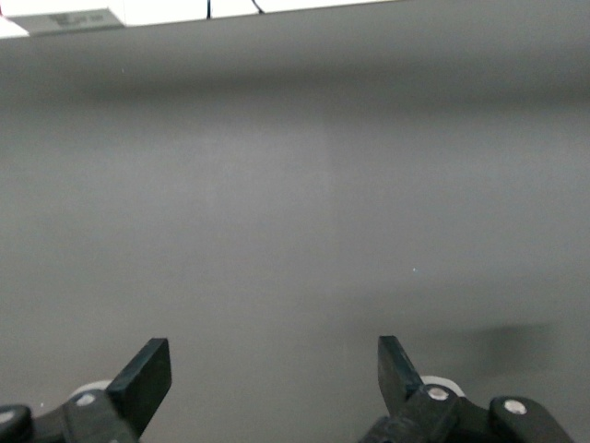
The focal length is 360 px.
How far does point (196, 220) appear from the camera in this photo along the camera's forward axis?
63.4 cm

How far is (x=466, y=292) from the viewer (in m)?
0.633

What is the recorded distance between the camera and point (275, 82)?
2.044 feet

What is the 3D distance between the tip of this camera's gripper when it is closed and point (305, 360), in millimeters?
511

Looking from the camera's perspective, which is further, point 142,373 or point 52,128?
point 52,128

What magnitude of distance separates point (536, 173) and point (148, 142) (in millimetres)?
685

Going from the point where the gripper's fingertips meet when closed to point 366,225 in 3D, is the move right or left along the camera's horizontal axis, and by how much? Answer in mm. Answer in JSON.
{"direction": "right", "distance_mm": 131}

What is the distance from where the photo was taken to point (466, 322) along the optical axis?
0.635 meters

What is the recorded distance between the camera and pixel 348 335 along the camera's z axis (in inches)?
25.15

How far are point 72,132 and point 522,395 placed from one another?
935 millimetres

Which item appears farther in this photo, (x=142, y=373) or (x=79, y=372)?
(x=79, y=372)

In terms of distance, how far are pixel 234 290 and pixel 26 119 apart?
1.575ft

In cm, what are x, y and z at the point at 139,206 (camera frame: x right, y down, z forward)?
(-28.2, -3.4, 63.5)

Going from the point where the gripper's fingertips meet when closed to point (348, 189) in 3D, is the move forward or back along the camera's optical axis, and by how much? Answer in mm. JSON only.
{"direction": "forward", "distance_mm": 464}

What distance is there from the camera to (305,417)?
646 millimetres

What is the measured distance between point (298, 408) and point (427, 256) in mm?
360

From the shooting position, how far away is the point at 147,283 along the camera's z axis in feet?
2.100

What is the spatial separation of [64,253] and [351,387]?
1.880 ft

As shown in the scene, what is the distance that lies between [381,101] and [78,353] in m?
0.708

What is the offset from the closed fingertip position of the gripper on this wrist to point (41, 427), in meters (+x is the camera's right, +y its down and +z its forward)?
(-0.063, -0.005, -0.063)

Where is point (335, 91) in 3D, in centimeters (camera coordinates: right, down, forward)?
(6.5, -23.3, 62.2)

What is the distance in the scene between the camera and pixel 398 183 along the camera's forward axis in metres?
0.627

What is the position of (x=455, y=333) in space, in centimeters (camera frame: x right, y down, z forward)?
(28.3, 19.4, 63.6)

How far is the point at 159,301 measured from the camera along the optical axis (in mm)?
641

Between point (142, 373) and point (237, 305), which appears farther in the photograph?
point (237, 305)
